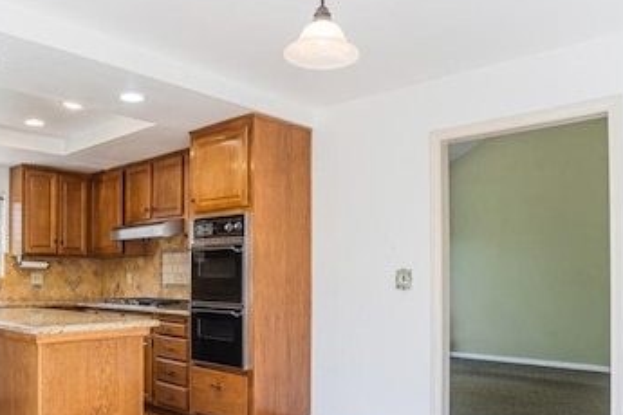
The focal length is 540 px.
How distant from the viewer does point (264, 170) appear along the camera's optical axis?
12.7ft

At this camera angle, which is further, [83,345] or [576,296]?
[576,296]

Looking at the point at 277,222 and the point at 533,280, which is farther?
the point at 533,280

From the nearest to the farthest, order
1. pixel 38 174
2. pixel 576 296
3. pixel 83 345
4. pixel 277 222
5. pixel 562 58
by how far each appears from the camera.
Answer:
pixel 83 345
pixel 562 58
pixel 277 222
pixel 38 174
pixel 576 296

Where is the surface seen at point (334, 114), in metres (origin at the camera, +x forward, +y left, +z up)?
(4.19, -0.15, 0.67)

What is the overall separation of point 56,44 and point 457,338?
7.24m

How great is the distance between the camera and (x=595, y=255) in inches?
290

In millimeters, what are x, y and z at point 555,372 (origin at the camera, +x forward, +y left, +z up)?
(7001, -2981, -2080)

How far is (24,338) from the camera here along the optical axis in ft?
8.09

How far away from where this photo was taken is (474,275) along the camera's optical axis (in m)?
8.33

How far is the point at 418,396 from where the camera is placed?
139 inches

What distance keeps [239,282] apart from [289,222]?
2.00ft

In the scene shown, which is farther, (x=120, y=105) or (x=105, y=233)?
(x=105, y=233)

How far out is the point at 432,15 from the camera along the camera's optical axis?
284 centimetres

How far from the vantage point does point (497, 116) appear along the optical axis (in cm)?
349

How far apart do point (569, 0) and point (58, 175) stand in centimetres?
464

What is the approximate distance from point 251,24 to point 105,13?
28.0 inches

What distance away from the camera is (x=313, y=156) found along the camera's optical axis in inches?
169

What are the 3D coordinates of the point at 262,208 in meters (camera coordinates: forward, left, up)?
(3.83, 0.36, -0.02)

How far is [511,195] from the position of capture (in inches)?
319

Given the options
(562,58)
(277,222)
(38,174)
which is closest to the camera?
(562,58)

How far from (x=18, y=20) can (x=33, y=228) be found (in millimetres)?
3197

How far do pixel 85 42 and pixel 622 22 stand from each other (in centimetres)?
268
